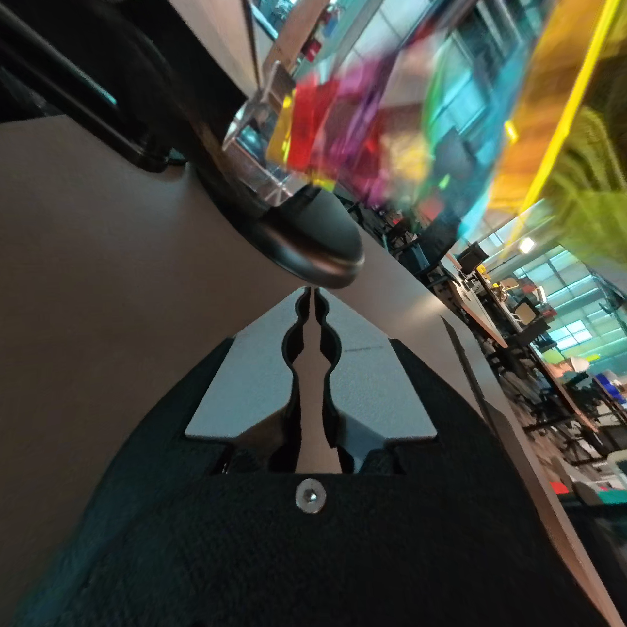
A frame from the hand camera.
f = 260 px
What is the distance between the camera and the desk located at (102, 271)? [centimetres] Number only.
14.0
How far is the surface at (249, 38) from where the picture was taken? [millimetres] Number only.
95
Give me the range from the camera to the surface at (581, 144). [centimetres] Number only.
404.5
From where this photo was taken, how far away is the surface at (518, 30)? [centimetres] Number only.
332.3
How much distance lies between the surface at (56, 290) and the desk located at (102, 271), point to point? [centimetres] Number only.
2.3
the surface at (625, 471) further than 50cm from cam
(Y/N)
Y.
